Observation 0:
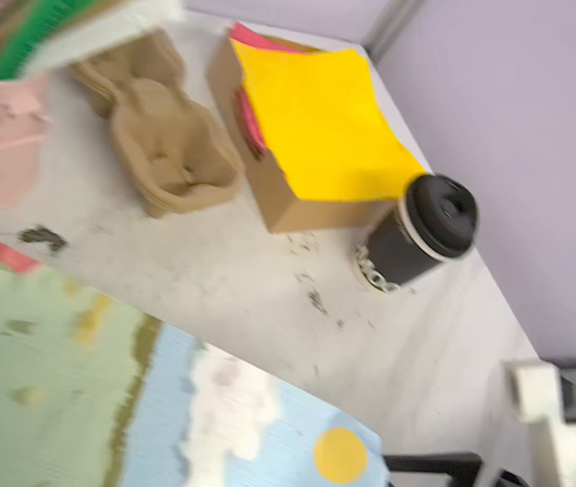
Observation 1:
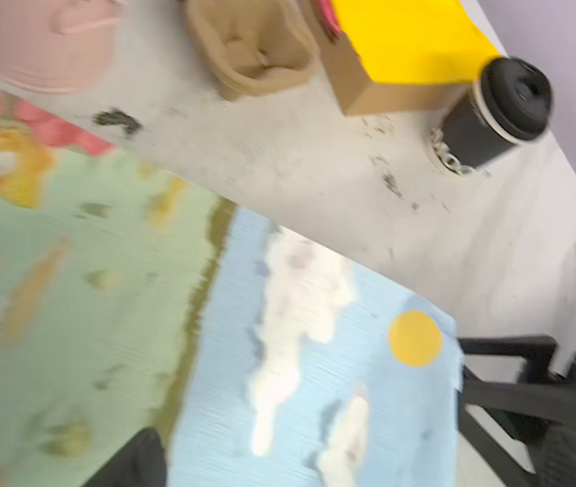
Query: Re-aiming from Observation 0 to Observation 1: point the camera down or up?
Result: down
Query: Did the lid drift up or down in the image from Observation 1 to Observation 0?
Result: down
